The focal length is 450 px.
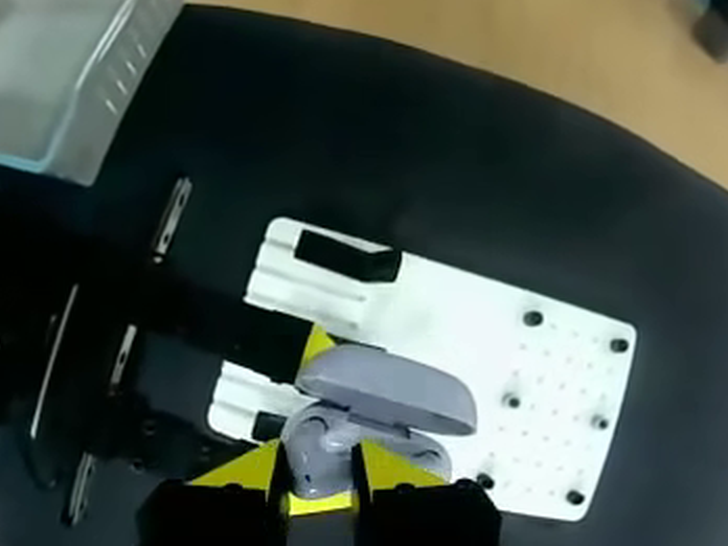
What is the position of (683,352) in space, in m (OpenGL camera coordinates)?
(0.282, -0.066, -0.312)

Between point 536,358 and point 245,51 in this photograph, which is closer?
point 536,358

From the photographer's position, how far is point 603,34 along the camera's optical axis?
1.264 meters

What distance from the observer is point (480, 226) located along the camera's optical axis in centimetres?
32.3

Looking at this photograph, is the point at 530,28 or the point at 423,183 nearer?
the point at 423,183

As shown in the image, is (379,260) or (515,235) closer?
(379,260)

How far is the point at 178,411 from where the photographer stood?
28.9 centimetres

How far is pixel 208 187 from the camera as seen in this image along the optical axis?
12.63 inches

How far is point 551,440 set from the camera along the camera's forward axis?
0.291 meters

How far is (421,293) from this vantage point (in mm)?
306

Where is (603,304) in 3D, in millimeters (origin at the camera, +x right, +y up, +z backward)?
(191, -23, -316)

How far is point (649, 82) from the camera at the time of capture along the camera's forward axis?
123.3cm

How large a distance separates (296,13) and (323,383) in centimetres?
139.7

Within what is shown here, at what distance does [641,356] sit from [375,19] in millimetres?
1257

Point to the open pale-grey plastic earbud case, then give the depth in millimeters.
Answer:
(381,385), 111 millimeters

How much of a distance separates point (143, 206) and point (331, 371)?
275 millimetres

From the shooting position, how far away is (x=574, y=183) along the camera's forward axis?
0.333 m

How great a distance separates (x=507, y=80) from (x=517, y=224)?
134mm
